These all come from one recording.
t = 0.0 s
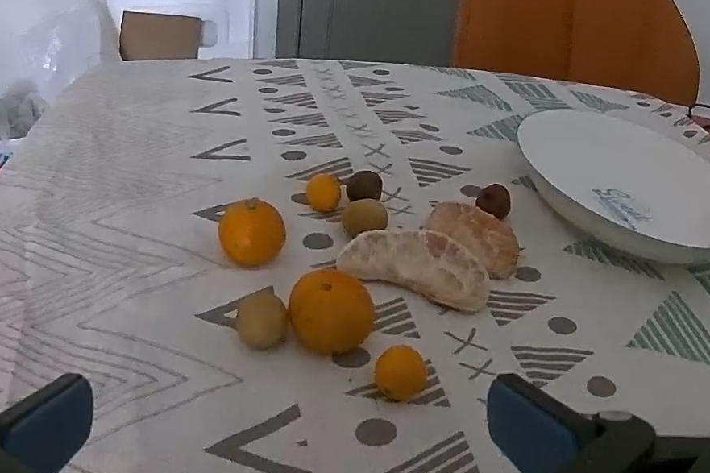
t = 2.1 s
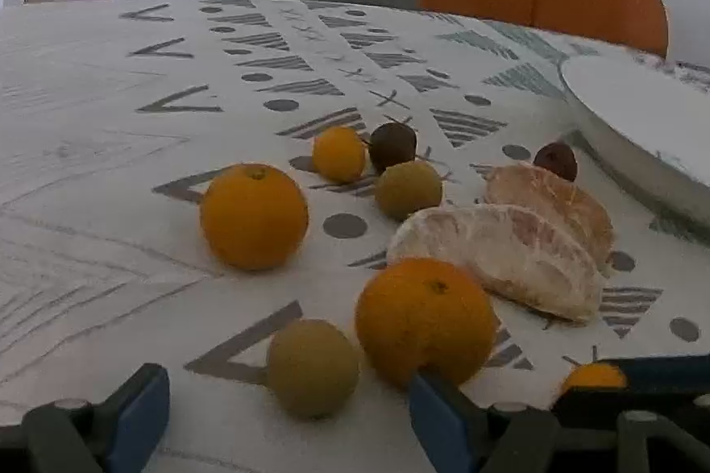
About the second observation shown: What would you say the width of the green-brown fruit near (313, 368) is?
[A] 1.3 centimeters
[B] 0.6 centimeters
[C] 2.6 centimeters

C

